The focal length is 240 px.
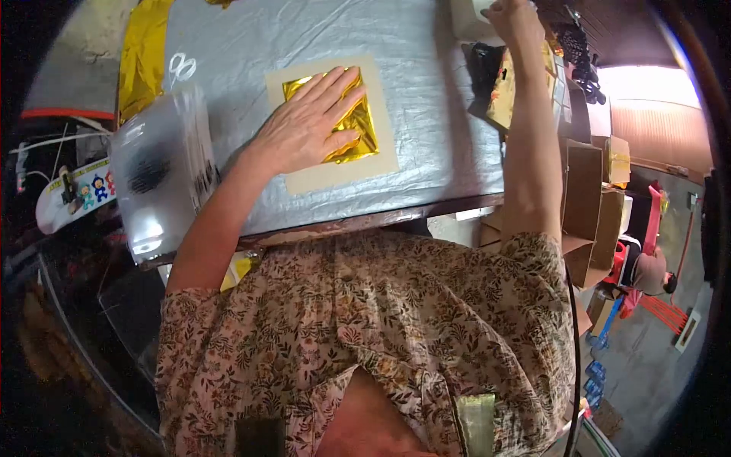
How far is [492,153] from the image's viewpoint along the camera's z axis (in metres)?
0.349

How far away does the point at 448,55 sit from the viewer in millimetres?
298

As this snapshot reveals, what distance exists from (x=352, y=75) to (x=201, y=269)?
33.7 centimetres

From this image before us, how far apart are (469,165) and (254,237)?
35.5 centimetres

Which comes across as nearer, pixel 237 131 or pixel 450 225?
pixel 237 131

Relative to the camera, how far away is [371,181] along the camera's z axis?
33.9 centimetres

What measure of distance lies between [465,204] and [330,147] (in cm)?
23.0

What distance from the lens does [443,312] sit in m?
0.224

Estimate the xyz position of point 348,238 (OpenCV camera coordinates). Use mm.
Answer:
(-20, 18, 385)

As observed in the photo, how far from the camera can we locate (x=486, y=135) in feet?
1.117

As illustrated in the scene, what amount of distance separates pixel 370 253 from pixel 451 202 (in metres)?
0.152

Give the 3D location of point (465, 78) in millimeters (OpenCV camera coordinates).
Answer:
(177, -253, 310)

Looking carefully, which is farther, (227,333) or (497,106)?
(497,106)

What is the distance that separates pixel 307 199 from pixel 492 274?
263mm

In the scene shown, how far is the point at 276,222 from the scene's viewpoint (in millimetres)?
328

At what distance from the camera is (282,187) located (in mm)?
321

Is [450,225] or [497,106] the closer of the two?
[497,106]

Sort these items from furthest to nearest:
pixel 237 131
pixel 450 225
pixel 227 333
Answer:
1. pixel 450 225
2. pixel 237 131
3. pixel 227 333

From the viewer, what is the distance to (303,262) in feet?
1.069

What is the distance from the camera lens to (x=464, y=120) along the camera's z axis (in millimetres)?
330

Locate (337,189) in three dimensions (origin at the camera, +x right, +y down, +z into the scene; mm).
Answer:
(-33, -54, 334)

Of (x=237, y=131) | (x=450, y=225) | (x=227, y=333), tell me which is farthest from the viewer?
(x=450, y=225)

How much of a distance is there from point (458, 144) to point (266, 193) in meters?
0.306
